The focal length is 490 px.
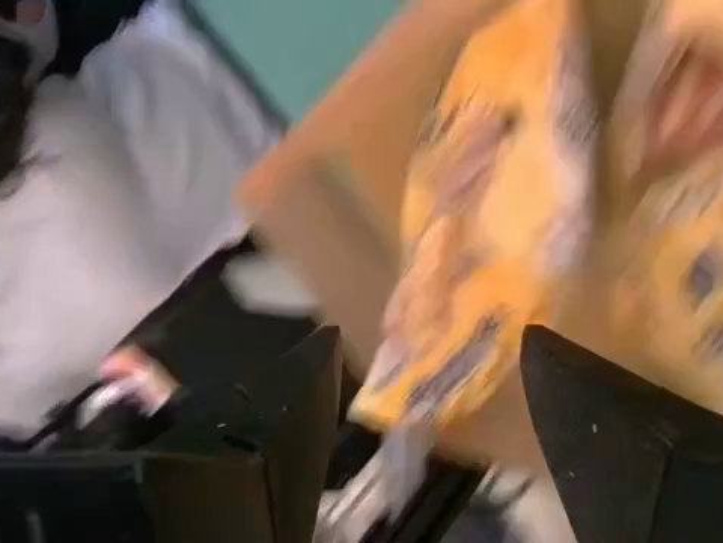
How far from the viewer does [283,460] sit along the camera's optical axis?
0.066 metres

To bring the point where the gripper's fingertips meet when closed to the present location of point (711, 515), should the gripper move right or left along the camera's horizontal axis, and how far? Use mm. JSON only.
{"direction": "right", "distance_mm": 19}

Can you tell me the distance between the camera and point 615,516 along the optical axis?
70mm

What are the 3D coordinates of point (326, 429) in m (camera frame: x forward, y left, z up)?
(0.090, 0.006, -0.028)

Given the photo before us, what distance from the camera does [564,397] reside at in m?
0.084

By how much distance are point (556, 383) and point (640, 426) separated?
2.4 cm

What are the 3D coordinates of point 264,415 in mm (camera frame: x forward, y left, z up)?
(68, 13, -19)

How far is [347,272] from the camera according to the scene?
27.5cm

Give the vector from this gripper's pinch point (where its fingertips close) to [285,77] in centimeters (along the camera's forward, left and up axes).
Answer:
(17.9, 6.2, 13.0)

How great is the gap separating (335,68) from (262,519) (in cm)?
23.3

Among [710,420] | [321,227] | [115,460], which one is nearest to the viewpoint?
[115,460]

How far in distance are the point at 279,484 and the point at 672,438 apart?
0.051m

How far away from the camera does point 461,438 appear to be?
268 millimetres

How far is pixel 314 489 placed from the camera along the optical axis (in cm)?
8.3

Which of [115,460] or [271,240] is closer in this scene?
[115,460]

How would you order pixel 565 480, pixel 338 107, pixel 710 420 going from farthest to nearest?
1. pixel 338 107
2. pixel 565 480
3. pixel 710 420

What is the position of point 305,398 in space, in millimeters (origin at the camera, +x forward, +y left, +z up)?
(75, 8, -19)

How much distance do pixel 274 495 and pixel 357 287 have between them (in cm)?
21.6

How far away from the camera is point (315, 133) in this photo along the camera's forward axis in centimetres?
23.3

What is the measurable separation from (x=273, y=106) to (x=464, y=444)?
0.767 ft

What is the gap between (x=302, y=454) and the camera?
7.4 centimetres

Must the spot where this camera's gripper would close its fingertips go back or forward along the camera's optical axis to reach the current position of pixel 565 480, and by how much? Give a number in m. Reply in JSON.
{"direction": "back", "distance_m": 0.023}

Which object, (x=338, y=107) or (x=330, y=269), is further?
(x=330, y=269)

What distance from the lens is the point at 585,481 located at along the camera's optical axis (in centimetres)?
7.8

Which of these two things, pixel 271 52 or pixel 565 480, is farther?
pixel 271 52

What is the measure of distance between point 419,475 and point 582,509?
239 millimetres

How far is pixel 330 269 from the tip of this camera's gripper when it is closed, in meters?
0.170
